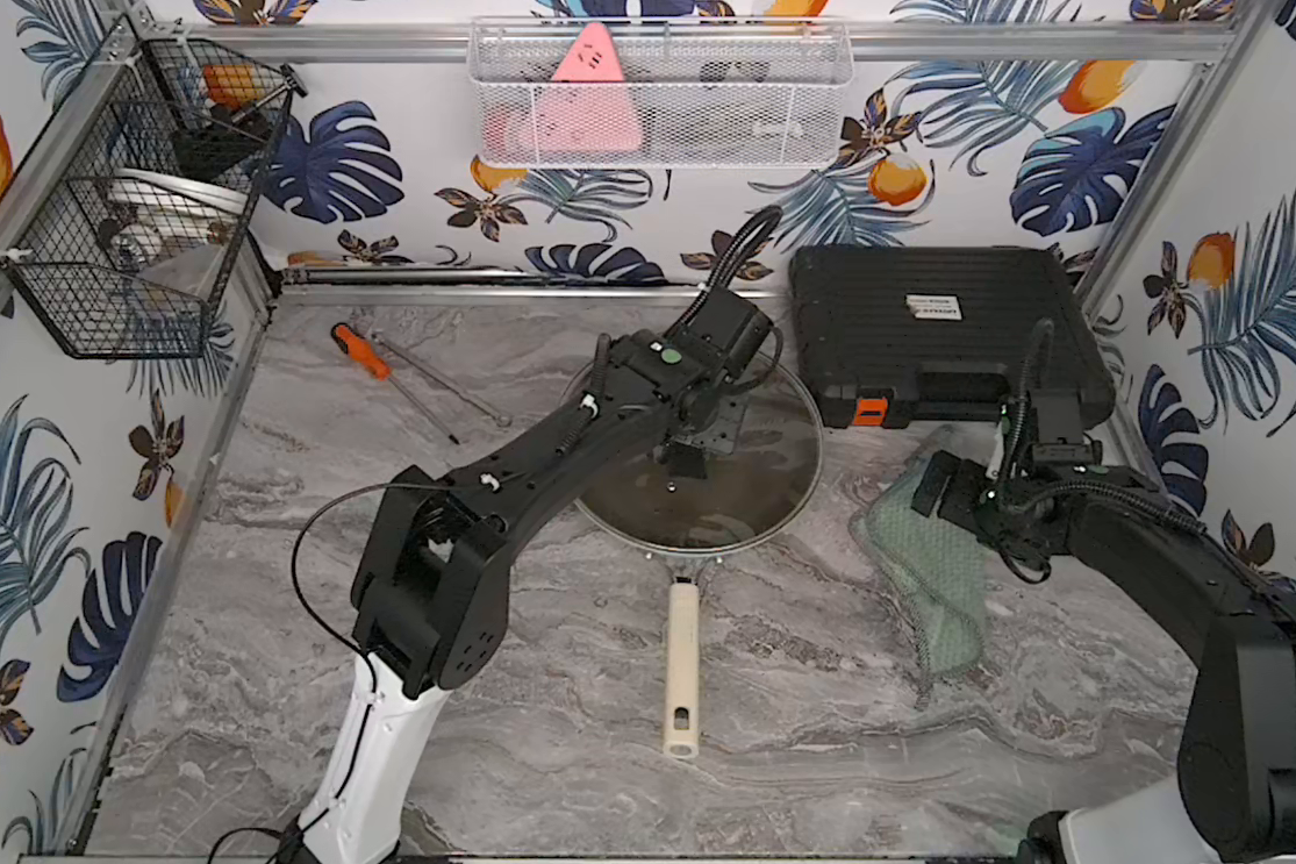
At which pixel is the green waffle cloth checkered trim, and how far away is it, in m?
(939, 575), 0.944 m
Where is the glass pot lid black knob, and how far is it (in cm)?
(757, 483), 100.0 cm
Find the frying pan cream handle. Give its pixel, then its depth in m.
(681, 638), 0.813 m
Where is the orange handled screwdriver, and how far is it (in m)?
(344, 336), 1.160 m
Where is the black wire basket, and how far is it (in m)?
(121, 231), 0.851 m
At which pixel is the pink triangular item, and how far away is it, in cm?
(587, 97), 93.4 cm
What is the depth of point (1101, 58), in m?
1.00
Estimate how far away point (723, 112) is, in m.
0.97
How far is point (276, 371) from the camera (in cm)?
116.0
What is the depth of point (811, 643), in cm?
91.9
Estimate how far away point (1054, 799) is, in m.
0.83
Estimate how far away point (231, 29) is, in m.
0.95
